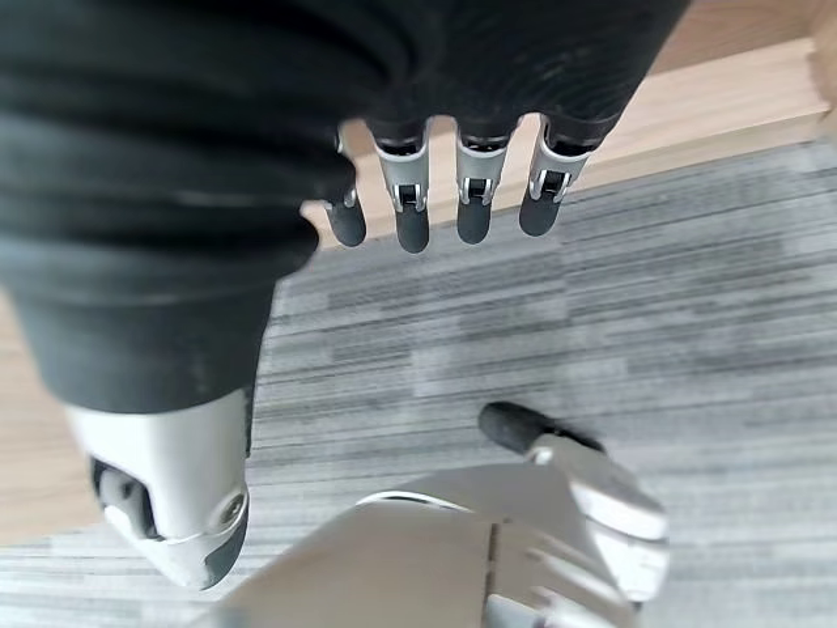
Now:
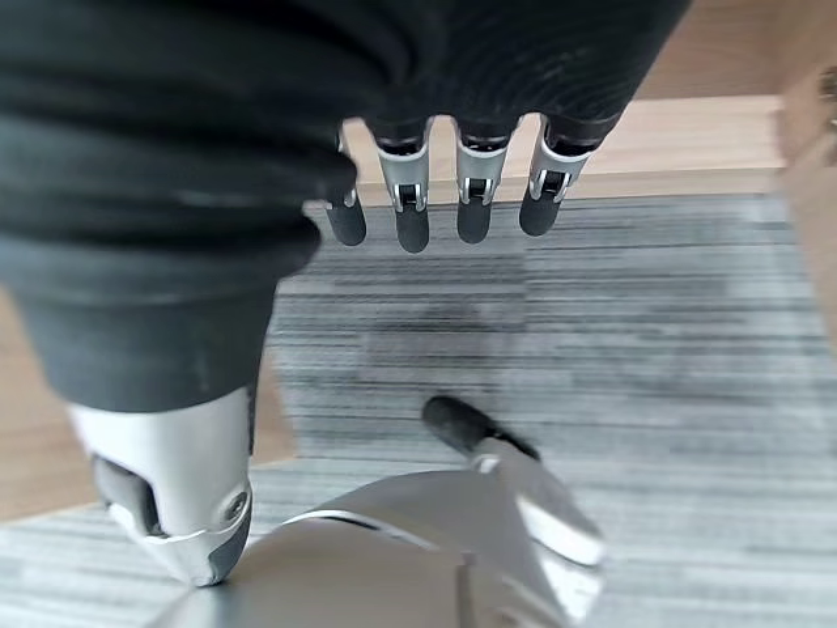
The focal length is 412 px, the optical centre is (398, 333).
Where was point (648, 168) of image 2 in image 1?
[673, 140]
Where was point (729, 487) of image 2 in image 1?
[814, 456]
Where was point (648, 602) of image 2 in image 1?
[740, 584]
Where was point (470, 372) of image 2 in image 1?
[520, 372]
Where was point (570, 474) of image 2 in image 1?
[638, 462]
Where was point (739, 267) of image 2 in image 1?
[794, 222]
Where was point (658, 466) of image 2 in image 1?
[733, 444]
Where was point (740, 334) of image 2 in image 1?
[805, 294]
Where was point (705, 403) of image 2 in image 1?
[776, 372]
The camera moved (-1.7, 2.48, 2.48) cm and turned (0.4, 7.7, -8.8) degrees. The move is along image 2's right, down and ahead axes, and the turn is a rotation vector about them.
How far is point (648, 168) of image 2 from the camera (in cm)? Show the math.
In image 1: (673, 140)
Lens distortion: small
Corrected for the turn = (673, 140) rotated by (-0.4, -7.7, 8.8) degrees = (622, 195)
Disparity in y = 195 - 168 = 27 px
Pixels from centre = 195 - 333 = -138 px
Depth = (focal length × move down - pixels from centre × move ahead) / disparity = (412 × 2.48 - (-138) × 2.48) / 27 = (1021.76 - (-342.24)) / 27 = 1364 / 27 = 50.5 cm
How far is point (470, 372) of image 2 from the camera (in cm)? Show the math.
In image 1: (520, 372)
Lens distortion: small
Corrected for the turn = (520, 372) rotated by (-0.4, -7.7, 8.8) degrees = (455, 387)
Disparity in x = 455 - 470 = -15 px
Pixels from centre = 455 - 398 = 57 px
Depth = (focal length × move right - pixels from centre × move ahead) / disparity = (412 × (-1.7) - 57 × 2.48) / (-15) = (-700.4 - 141.36) / (-15) = -841.76 / (-15) = 56.1 cm
